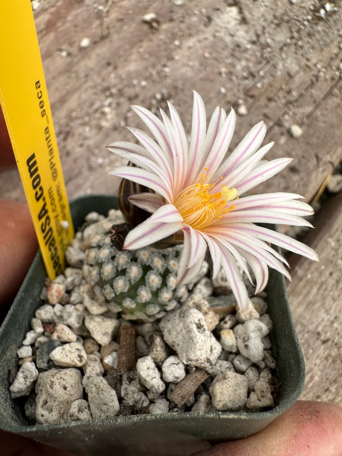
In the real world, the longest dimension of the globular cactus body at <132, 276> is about 24 millimetres.
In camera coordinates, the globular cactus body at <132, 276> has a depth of 115 millimetres.
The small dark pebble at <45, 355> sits 119 millimetres from the camera.
